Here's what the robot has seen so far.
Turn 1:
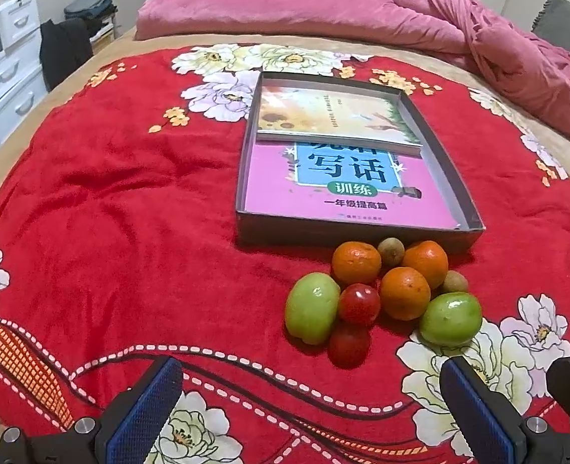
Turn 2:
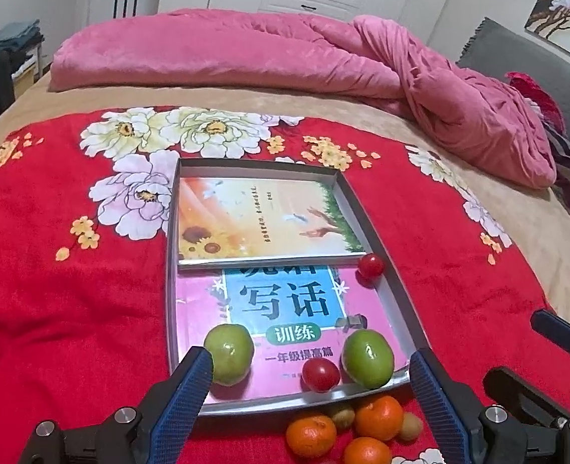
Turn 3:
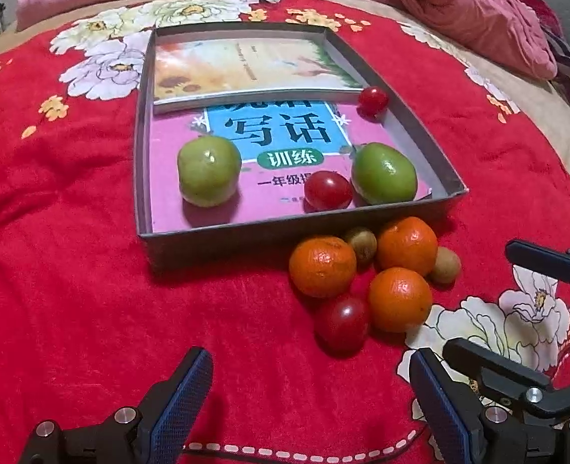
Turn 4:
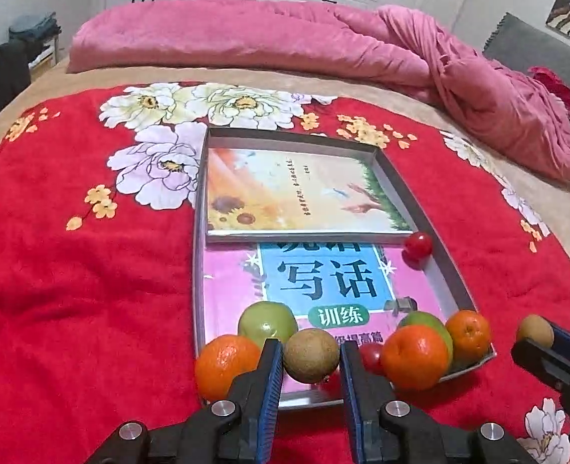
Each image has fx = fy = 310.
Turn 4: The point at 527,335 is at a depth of 0.134m.
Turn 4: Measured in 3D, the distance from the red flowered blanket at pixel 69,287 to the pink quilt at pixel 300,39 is 0.688m.
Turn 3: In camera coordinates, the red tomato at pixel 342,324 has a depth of 0.159m.
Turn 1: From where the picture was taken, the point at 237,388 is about 0.185m away.
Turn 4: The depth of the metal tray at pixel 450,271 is 0.264m.
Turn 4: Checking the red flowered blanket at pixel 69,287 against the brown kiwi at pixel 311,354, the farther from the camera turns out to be the red flowered blanket.
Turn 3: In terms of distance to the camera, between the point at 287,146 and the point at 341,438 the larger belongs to the point at 287,146.
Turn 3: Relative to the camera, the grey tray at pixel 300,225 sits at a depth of 0.173m.
